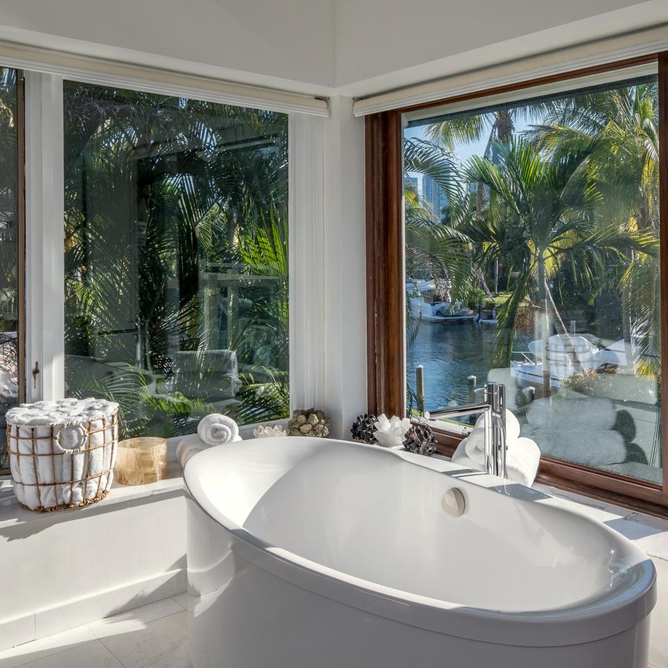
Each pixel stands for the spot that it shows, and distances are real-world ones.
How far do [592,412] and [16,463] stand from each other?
208 cm

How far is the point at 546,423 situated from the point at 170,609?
64.4 inches

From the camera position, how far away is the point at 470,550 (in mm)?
2031

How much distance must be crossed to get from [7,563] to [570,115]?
8.48ft

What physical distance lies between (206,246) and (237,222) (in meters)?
0.20

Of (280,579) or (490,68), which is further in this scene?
(490,68)

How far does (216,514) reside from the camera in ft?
5.78

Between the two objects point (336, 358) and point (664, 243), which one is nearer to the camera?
point (664, 243)

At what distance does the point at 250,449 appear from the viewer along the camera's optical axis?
242cm

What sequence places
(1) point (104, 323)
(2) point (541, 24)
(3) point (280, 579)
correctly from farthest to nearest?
(1) point (104, 323) > (2) point (541, 24) > (3) point (280, 579)

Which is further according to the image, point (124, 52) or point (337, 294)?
point (337, 294)

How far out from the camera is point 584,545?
168cm

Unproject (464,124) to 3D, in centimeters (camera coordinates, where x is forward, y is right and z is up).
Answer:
(281, 57, 92)

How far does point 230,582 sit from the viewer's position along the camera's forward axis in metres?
1.64

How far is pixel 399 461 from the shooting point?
2275 millimetres

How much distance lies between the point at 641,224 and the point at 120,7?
6.60 ft

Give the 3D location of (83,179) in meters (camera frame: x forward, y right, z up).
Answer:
(2.55, -1.00, 0.61)

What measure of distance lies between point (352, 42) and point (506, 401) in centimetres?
166

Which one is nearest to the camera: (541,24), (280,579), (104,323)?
(280,579)

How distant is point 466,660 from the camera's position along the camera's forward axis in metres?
1.21

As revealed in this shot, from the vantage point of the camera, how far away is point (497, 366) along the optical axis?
2.75m

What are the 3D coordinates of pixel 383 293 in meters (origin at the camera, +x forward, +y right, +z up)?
(3.13, 0.24, 0.20)

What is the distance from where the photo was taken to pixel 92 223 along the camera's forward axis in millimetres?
2582
